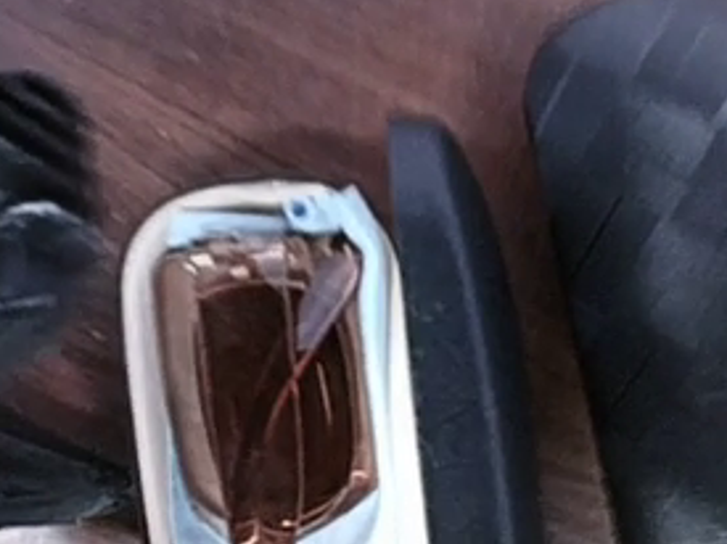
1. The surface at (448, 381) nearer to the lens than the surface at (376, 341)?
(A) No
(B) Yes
B
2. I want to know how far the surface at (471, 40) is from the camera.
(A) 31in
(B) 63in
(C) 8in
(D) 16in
C
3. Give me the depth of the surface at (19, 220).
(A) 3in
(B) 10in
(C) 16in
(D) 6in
A
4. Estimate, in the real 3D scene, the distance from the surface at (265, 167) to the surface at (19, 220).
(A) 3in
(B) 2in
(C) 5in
C
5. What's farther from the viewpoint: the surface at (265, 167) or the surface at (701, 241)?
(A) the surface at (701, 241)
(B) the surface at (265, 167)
B
